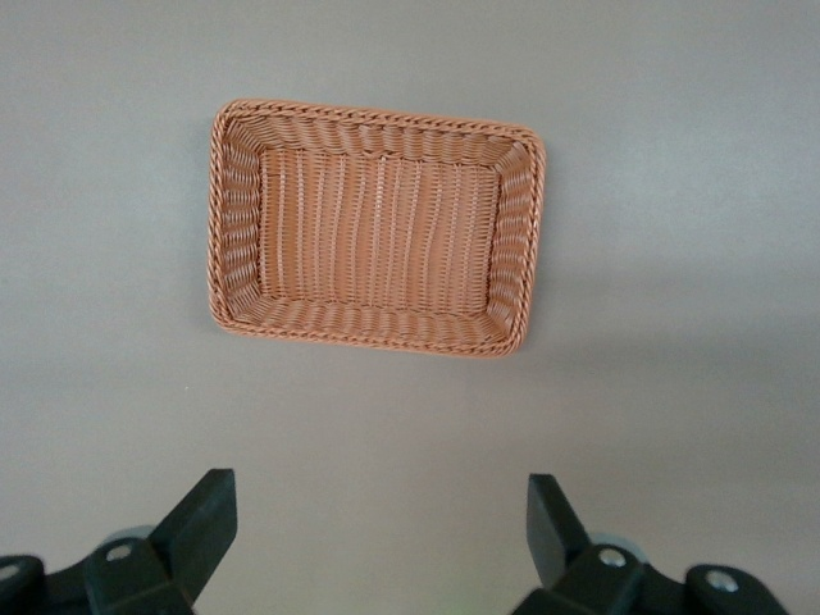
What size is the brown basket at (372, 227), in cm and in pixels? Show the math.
True span ≈ 34.0 cm
Edge pixels: (210, 212), (535, 243)
Apparent span = √((535 - 210)² + (243 - 212)²) = 326 px
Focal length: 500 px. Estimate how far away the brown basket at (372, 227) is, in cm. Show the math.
Depth = focal length × true span / apparent span = 500 × 34.0 / 326 = 52.1 cm
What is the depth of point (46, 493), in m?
0.632
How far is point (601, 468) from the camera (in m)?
0.632
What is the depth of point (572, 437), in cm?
62.5
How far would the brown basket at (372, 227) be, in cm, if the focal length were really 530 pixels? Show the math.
Depth = focal length × true span / apparent span = 530 × 34.0 / 326 = 55.3 cm
